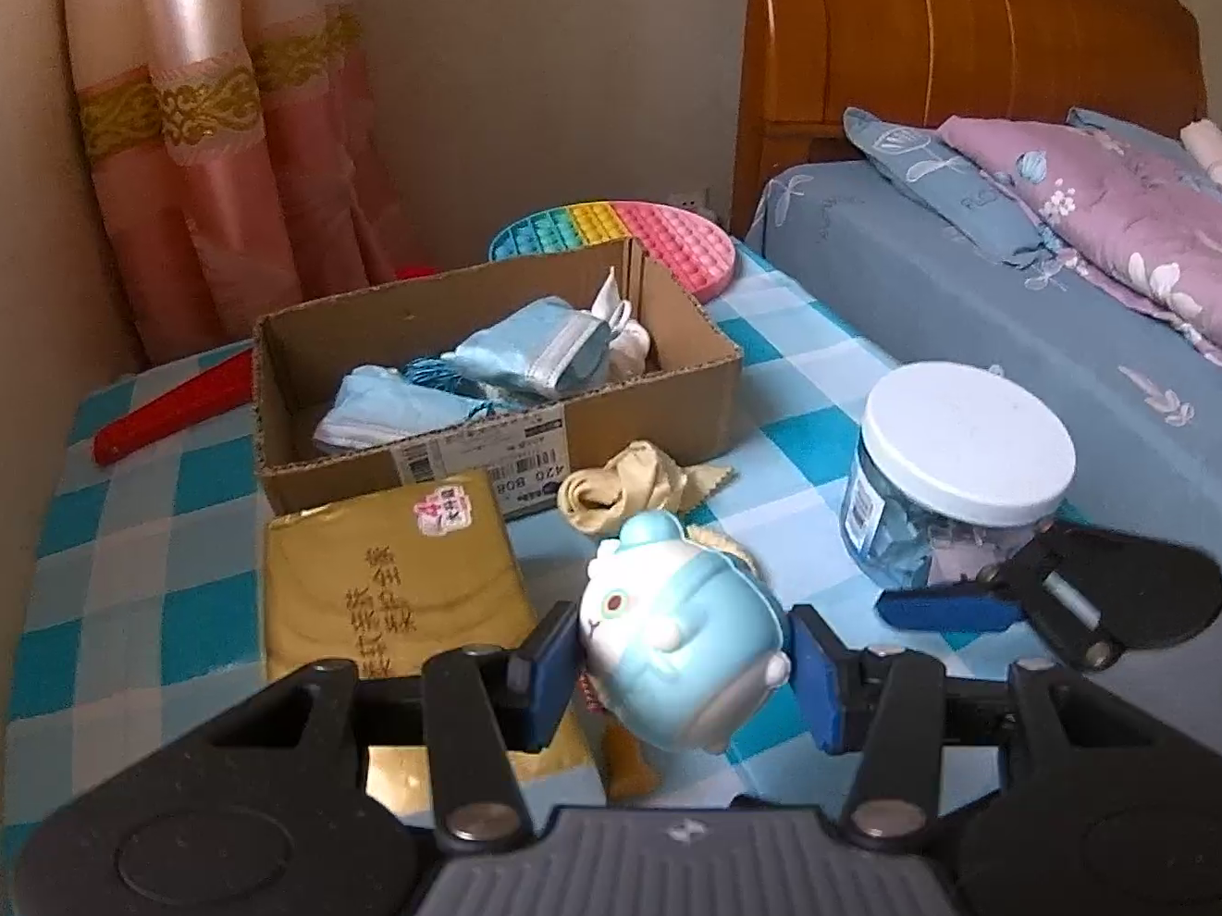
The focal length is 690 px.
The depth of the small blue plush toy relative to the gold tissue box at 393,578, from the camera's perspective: closer.
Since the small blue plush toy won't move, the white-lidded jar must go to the left in the image to meet it.
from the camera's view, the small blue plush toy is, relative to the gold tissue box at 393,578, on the right.
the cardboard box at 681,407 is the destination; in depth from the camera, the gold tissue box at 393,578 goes farther
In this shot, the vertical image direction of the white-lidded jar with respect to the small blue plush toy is up.
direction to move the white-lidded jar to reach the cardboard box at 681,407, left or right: left
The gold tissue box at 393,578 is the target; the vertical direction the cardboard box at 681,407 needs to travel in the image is down.
